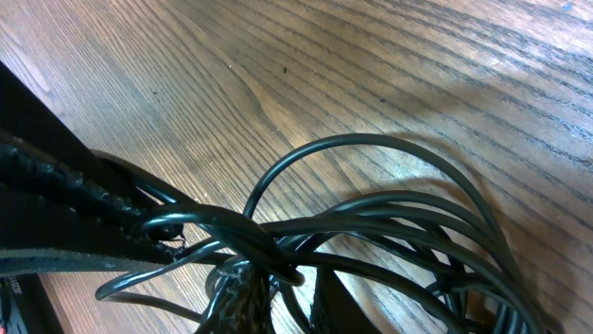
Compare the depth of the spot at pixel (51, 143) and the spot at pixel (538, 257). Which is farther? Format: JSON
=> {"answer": "spot at pixel (538, 257)"}
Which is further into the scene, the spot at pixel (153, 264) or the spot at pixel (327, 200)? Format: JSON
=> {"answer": "spot at pixel (327, 200)"}
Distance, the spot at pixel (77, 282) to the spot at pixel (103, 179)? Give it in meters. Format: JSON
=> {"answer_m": 0.329}
